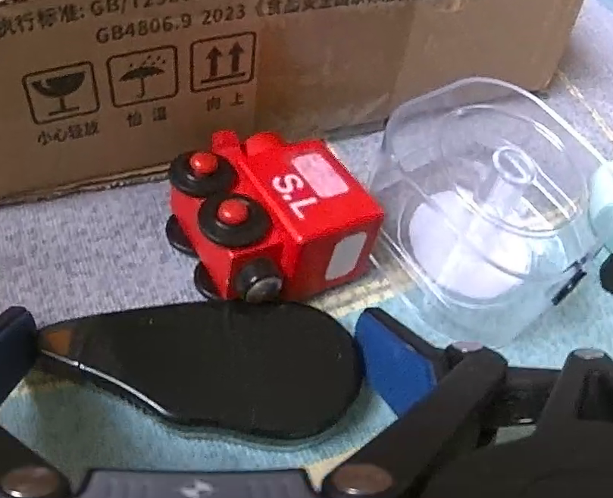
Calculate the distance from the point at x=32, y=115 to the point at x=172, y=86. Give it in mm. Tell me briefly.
Looks like 42 millimetres.
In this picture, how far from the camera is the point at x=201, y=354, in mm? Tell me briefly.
Around 138 millimetres.
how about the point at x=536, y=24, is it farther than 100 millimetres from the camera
Yes.
